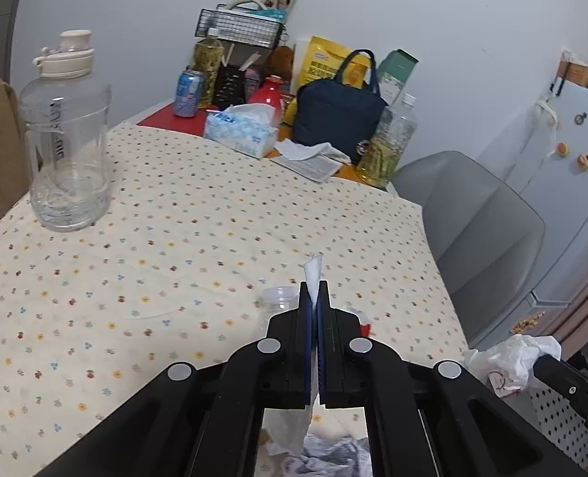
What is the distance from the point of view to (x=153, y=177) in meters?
0.410

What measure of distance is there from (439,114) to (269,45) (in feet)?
2.235

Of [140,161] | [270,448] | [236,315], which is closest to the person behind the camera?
[270,448]

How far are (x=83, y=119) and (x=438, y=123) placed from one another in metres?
1.116

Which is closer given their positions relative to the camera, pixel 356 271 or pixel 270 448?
pixel 270 448

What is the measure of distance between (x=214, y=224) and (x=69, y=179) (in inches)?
8.00

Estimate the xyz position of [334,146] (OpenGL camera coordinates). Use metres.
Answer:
(0.098, 0.227, -0.672)

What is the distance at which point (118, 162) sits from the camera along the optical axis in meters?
0.406

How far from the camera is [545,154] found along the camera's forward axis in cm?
75.9

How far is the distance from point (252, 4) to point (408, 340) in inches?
37.72

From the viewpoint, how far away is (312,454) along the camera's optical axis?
16.0cm

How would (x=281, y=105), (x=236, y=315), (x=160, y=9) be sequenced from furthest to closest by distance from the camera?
1. (x=160, y=9)
2. (x=281, y=105)
3. (x=236, y=315)

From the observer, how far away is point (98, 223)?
0.303m

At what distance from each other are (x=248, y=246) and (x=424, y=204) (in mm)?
558

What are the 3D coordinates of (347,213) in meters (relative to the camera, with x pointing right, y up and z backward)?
(0.095, 0.044, -0.504)

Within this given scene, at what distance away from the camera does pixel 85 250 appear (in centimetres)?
26.6

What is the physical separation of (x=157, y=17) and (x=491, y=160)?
1.473m

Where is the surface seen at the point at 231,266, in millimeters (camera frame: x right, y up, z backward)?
(-73, -33, -332)

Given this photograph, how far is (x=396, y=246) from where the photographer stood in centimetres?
47.8

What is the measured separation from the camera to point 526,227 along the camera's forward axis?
20.43 inches

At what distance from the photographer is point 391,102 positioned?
849mm

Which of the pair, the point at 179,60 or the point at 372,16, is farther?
the point at 179,60
